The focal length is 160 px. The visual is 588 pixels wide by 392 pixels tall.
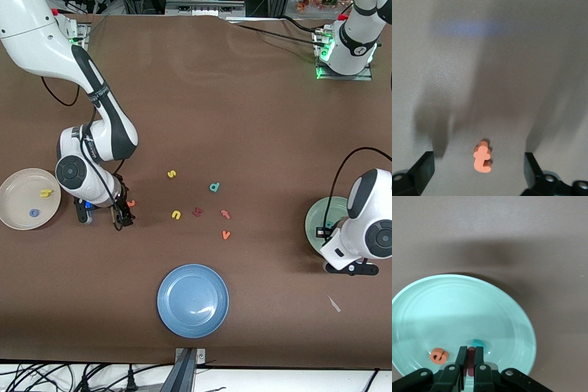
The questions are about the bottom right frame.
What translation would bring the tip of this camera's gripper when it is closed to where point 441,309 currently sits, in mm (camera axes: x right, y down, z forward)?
(-43, -44, 38)

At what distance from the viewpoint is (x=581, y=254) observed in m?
0.180

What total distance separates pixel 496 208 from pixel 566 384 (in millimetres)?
266

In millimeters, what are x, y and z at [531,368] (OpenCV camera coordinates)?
(52, 94, 201)

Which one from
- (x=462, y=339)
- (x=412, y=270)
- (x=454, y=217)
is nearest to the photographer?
(x=454, y=217)

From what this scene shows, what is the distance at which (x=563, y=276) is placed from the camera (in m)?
0.189

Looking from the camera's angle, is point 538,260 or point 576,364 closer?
point 538,260

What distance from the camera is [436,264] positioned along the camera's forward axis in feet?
0.613

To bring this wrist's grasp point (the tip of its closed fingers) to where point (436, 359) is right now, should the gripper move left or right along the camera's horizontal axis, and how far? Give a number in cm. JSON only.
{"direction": "left", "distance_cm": 5.8}

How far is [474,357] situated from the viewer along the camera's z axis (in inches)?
5.41

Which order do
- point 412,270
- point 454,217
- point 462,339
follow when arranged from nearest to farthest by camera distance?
point 454,217
point 412,270
point 462,339

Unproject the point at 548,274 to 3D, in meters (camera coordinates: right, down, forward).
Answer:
(0.068, -0.023, 0.189)

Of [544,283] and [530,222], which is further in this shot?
[544,283]

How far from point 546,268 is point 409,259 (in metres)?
0.163

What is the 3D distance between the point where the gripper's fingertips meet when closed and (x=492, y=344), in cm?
6.0

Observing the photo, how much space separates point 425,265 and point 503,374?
14.8 cm

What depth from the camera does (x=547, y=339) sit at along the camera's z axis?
219 mm

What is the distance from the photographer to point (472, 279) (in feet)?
0.539

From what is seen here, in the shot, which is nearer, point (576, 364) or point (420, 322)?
point (420, 322)

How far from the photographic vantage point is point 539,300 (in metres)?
0.199

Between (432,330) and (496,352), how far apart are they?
3.70 inches

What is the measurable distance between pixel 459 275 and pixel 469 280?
1.2 cm

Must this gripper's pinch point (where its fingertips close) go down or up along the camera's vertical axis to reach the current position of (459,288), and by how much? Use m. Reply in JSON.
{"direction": "up", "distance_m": 0.071}

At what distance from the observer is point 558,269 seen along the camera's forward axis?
0.186 m

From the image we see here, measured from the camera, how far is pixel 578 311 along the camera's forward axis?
20.4 cm

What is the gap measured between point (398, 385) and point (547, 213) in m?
0.196

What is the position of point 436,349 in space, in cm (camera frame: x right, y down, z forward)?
(-7.7, 8.0, 22.2)
